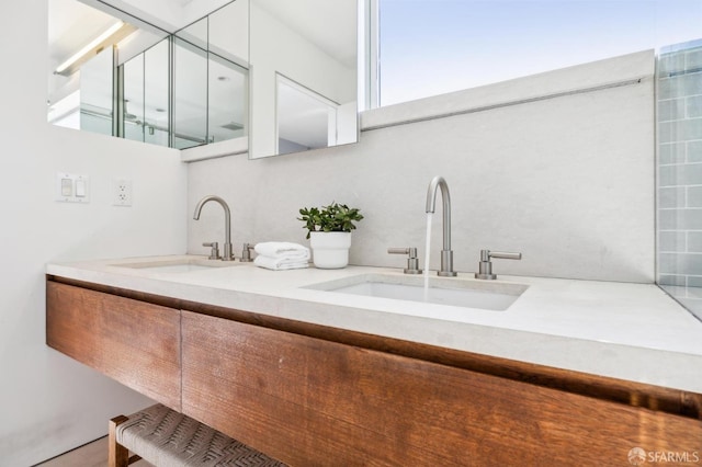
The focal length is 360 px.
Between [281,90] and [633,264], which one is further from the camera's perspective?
[281,90]

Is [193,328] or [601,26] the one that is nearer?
[193,328]

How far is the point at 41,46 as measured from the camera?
4.61 ft

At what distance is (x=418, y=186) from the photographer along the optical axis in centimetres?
121

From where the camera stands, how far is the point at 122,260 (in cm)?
155

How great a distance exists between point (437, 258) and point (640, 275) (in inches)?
20.2

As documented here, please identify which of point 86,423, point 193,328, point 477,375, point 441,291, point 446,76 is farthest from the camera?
point 86,423

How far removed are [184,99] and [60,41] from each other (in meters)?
0.53

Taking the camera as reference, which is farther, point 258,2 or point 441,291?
point 258,2

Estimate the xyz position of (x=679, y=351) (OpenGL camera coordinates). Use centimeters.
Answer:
(35, -12, -39)

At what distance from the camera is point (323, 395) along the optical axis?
2.04 ft

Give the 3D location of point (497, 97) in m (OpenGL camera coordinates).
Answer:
(0.42, 0.40, -1.06)

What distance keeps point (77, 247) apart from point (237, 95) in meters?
0.95

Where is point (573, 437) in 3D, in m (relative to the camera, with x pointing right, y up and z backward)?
(0.26, -0.24, -0.43)

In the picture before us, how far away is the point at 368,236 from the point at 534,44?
0.80m

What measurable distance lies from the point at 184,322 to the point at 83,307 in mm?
575

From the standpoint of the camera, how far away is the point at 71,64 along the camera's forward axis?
1.59 metres

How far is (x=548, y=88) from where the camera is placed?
38.8 inches

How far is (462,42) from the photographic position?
1.25 m

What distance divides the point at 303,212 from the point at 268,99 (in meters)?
0.63

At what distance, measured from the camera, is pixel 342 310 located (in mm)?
612

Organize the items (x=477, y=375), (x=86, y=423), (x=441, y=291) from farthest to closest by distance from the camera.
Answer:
(x=86, y=423)
(x=441, y=291)
(x=477, y=375)

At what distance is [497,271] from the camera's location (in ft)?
3.54
